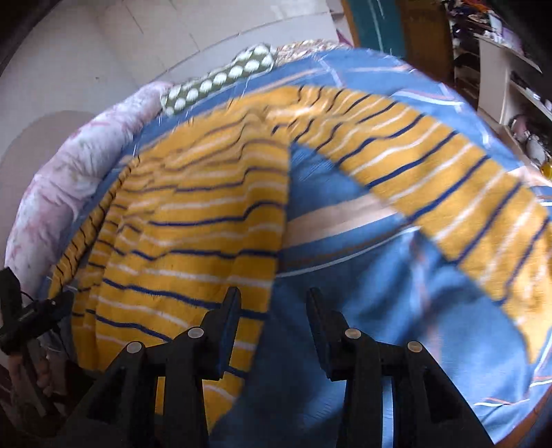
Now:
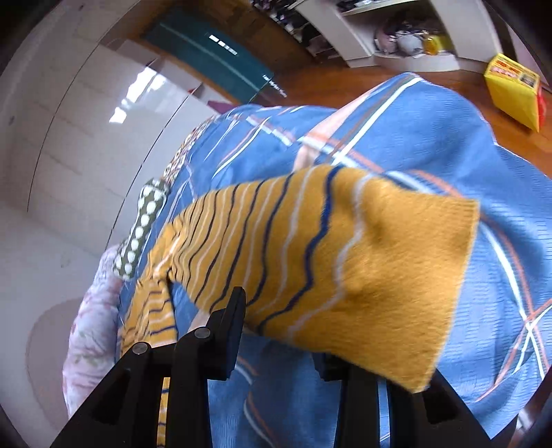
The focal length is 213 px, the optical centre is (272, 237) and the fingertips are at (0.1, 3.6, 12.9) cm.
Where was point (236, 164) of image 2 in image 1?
[435, 108]
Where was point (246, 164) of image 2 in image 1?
[447, 117]
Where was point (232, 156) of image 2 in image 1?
[427, 97]
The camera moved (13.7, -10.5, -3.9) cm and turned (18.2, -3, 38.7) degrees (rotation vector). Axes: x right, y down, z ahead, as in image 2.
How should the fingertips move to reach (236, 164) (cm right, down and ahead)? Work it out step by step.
Match in image 1: (435, 108)
Lens distortion: too large to triangulate
Depth by eye ≈ 29.7 cm
Right of the camera ≈ -5.3 cm
Down from the camera ≈ -10.8 cm
From the fingertips = (right, down, depth) − fingertips = (-5.3, -10.8, 29.7) − (0.1, 3.6, 12.9) = (-5.4, -14.4, 16.8) cm
Between the fingers? no
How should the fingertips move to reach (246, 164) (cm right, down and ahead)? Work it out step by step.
Match in image 1: (447, 117)
Lens distortion: too large to triangulate
Depth by eye ≈ 27.0 cm
Right of the camera ≈ -3.5 cm
Down from the camera ≈ -9.8 cm
From the fingertips = (right, down, depth) − fingertips = (-3.5, -9.8, 27.0) − (0.1, 3.6, 12.9) = (-3.6, -13.4, 14.1) cm
Between the fingers? no
